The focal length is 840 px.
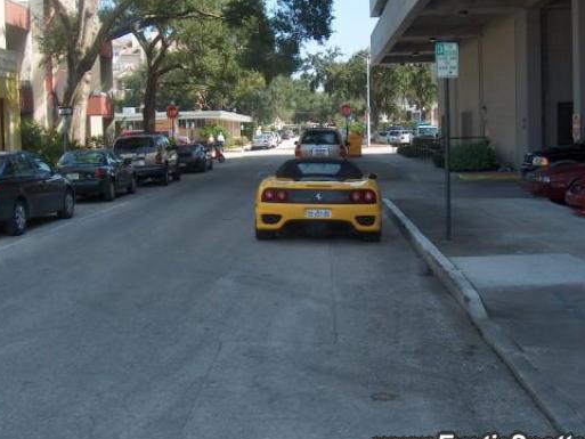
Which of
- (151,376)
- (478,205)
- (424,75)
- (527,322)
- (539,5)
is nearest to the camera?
(151,376)

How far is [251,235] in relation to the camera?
14.2 metres

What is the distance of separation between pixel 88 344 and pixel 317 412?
262 centimetres

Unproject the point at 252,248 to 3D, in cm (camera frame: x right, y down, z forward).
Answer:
(-61, 43, 1276)

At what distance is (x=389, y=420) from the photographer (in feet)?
17.5

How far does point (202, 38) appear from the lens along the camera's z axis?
4034cm

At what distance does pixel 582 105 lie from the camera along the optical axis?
2122 cm

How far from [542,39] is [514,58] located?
1202mm

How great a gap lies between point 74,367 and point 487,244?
7189 mm

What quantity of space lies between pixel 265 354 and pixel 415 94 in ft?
243

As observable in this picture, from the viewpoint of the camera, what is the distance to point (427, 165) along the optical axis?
112 feet

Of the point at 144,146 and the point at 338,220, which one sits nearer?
the point at 338,220

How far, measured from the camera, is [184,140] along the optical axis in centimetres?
5367

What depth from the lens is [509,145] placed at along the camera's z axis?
28.1 meters

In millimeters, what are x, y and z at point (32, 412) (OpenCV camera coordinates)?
(-1702, 1261, 5507)

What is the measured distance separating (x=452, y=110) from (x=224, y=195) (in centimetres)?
2028

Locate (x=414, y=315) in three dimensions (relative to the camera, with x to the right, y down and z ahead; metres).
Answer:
(1.23, 0.96, 8.44)

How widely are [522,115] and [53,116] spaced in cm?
2250

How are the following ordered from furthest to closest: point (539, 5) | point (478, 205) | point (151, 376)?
point (539, 5), point (478, 205), point (151, 376)

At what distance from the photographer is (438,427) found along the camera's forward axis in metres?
5.23

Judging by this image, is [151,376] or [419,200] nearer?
[151,376]

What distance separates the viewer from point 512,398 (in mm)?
5789

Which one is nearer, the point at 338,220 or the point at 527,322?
the point at 527,322
